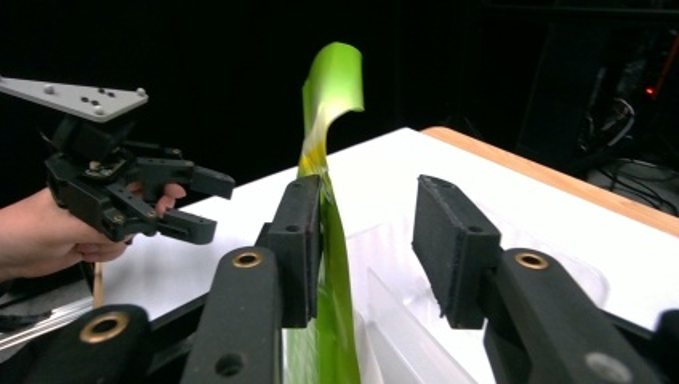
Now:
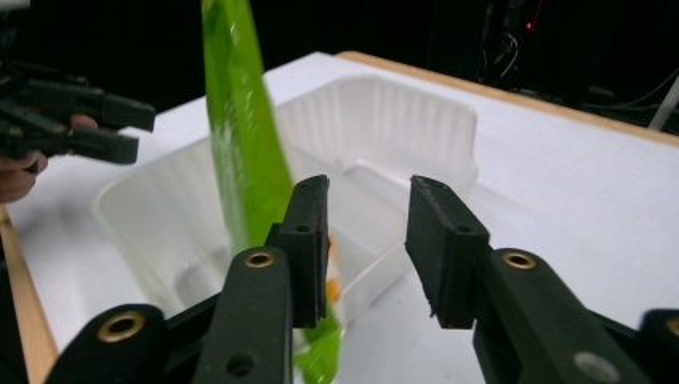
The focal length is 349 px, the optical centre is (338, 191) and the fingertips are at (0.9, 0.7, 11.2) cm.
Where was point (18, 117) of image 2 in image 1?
[124, 201]
